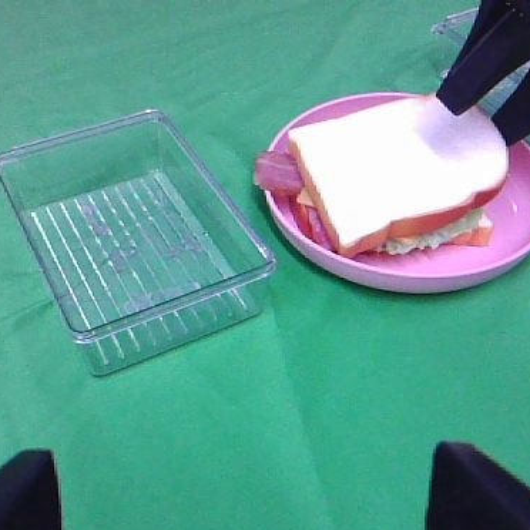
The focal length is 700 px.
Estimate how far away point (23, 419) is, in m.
0.415
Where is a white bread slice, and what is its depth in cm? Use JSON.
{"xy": [401, 167], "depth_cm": 49.0}
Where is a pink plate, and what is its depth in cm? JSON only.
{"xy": [520, 212], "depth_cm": 51.9}
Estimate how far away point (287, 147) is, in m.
0.553
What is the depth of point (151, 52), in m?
0.689
